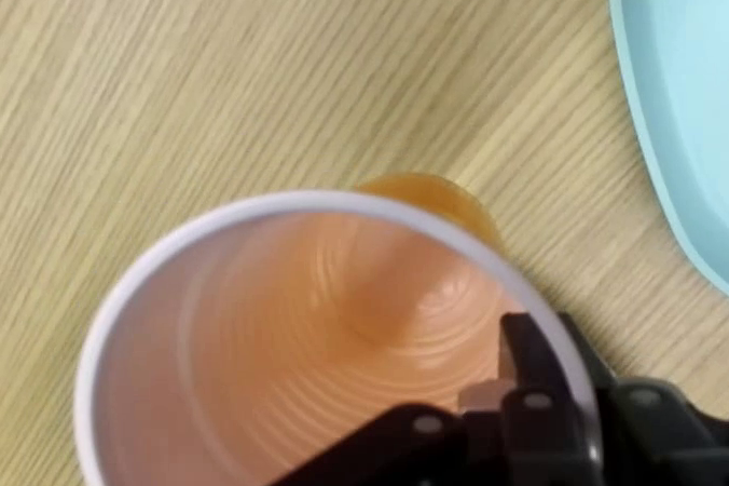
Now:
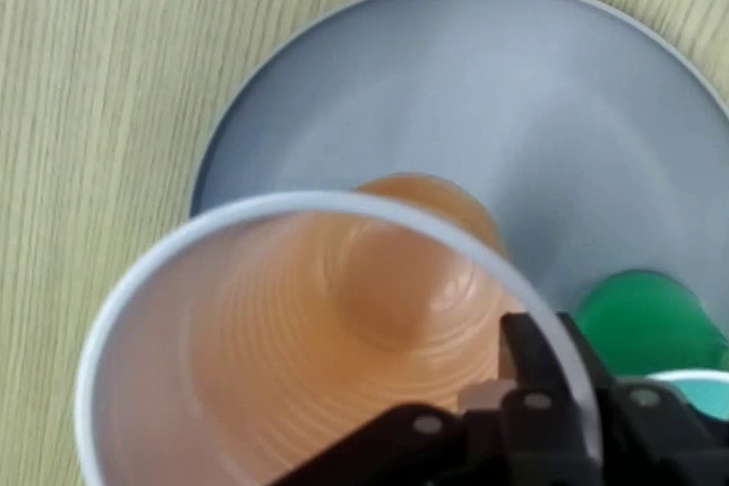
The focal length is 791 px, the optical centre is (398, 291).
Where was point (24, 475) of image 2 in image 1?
out of view
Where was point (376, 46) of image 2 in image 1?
hidden
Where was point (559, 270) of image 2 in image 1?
out of view
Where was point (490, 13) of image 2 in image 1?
hidden
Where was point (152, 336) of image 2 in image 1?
moved
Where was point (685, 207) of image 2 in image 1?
out of view
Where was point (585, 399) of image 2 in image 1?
on the gripper
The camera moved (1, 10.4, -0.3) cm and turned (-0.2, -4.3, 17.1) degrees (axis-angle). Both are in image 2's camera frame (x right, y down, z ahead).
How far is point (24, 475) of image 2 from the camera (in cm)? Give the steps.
Match in image 1: out of view, so can't triangulate
Estimated depth ≈ 45.3 cm
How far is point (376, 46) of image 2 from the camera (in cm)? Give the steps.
Match in image 1: hidden, so can't triangulate
Estimated depth ≈ 32.9 cm
